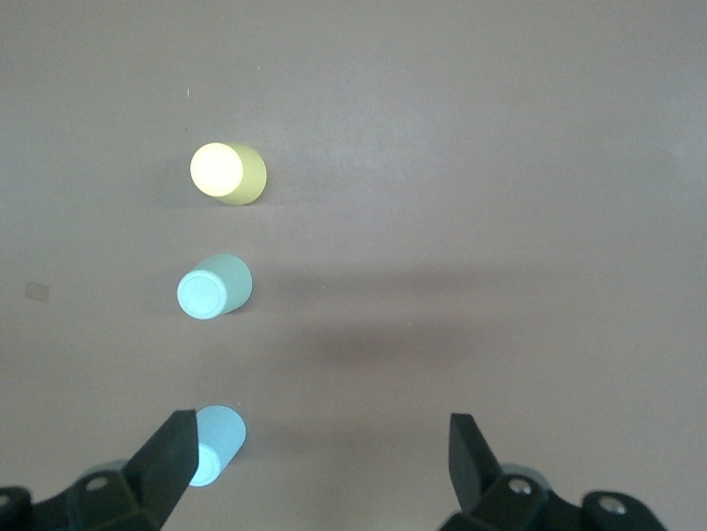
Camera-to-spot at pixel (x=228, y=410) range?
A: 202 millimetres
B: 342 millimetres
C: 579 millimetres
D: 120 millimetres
C
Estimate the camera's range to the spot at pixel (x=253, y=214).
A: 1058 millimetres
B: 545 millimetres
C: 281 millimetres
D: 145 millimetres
B
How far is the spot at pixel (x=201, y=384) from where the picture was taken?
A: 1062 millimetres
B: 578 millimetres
B
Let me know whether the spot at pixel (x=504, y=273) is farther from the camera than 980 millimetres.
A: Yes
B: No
B
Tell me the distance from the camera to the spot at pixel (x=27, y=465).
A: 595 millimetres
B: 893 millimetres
A
